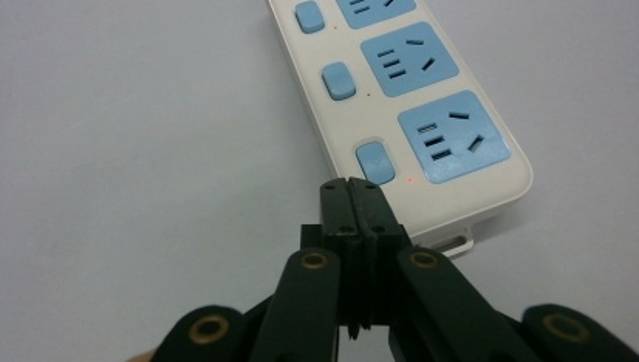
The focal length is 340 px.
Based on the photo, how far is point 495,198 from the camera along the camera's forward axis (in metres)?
0.12

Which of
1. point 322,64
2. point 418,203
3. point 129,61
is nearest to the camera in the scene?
point 418,203

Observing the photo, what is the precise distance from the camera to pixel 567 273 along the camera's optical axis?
0.14m

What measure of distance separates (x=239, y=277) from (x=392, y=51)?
124mm

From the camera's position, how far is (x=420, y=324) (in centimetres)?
6.1

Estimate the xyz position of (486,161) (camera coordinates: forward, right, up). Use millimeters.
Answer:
(128, 64, 7)

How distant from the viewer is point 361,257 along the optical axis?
0.08m

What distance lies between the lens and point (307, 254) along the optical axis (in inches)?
2.90

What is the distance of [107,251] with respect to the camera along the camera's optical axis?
16.2cm

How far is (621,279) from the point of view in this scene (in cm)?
13.5

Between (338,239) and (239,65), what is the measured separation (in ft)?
0.50

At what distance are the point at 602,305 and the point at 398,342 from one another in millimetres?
113

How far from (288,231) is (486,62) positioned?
0.14 meters

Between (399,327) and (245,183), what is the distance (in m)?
0.11

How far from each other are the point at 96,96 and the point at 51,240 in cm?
8.7

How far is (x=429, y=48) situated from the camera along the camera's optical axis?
0.15 m

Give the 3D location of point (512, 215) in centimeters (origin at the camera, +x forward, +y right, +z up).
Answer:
(14.9, 8.6, -1.6)

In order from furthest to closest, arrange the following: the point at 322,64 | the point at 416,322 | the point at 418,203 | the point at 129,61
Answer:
the point at 129,61 > the point at 322,64 > the point at 418,203 > the point at 416,322

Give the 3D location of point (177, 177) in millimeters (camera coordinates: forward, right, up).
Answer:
(173, -73, 2)

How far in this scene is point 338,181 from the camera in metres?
0.12

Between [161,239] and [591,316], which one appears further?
[161,239]

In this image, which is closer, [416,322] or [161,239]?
[416,322]
